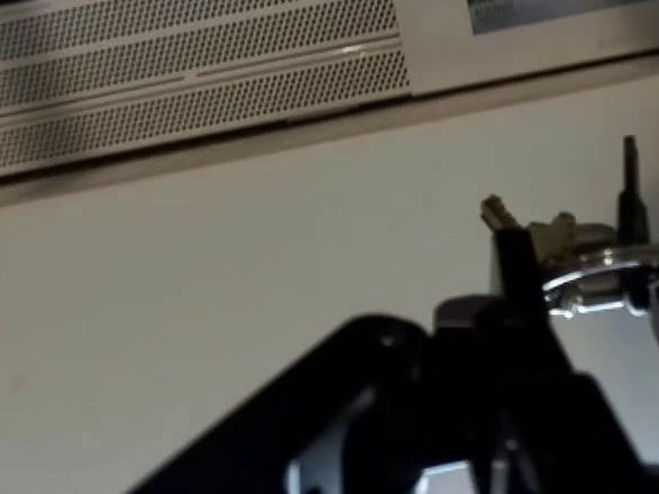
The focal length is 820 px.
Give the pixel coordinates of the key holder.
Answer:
(566, 237)

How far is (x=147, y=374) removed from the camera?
49.8cm

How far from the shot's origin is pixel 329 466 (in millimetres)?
101

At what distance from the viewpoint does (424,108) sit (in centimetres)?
46.4

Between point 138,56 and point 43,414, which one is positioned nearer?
point 43,414

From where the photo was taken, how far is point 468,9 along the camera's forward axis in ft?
1.863

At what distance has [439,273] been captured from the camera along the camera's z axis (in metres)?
0.454

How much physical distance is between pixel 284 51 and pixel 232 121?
2.62 inches

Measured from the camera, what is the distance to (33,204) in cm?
46.9

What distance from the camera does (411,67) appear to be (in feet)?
1.933

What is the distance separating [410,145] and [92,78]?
289mm

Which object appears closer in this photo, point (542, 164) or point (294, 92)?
point (542, 164)

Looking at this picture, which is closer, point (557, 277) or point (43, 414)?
point (557, 277)

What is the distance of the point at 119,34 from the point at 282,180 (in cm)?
22.8

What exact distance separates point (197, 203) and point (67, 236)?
73 mm

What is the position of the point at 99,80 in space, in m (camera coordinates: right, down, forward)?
(-0.162, -0.120, 0.617)

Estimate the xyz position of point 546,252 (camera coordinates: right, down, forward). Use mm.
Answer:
(46, 1, 172)

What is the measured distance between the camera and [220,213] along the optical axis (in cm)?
45.8
